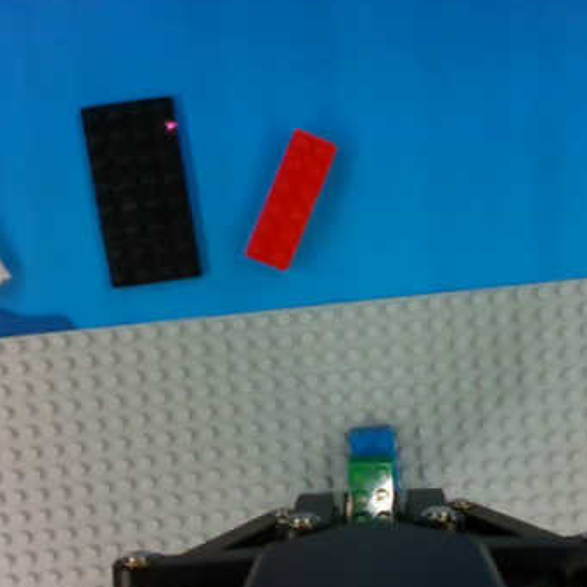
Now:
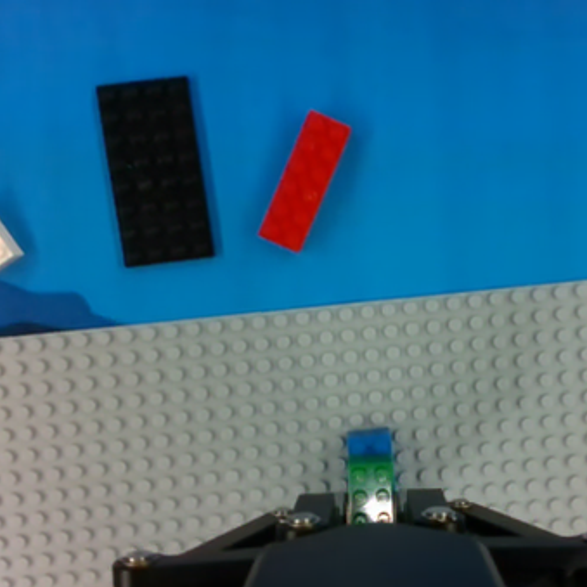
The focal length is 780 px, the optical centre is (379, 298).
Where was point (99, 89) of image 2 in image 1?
[83, 111]
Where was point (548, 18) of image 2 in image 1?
[534, 28]
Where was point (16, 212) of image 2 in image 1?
[2, 235]
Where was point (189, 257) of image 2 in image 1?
[176, 277]
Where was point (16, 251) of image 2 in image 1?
[3, 275]
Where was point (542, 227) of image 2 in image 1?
[532, 240]
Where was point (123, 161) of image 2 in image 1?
[108, 183]
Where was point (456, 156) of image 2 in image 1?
[443, 171]
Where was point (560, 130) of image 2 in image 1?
[548, 142]
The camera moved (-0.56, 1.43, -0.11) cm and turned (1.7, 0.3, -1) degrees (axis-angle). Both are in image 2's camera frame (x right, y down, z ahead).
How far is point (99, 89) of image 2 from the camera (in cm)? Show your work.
In image 1: (83, 111)
Lens distortion: small
Corrected for the turn = (83, 111) rotated by (-1.7, -0.3, 1) degrees = (83, 130)
Shift in y = 130 - 89 = 41 px
Pixels from centre = 130 - 298 = -168 px
Depth = (focal length * move down - pixels from centre * move ahead) / shift = (780 * 1.43 - (-168) * (-0.11)) / 41 = (1115.4 - 18.48) / 41 = 1096.92 / 41 = 26.8 cm
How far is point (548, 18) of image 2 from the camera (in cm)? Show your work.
In image 1: (534, 28)
Lens distortion: small
Corrected for the turn = (534, 28) rotated by (-1.7, -0.3, 1) degrees = (533, 57)
Shift in y = 57 - 18 = 39 px
Pixels from centre = 57 - 298 = -241 px
Depth = (focal length * move down - pixels from centre * move ahead) / shift = (780 * 1.43 - (-241) * (-0.11)) / 39 = (1115.4 - 26.51) / 39 = 1088.89 / 39 = 27.9 cm
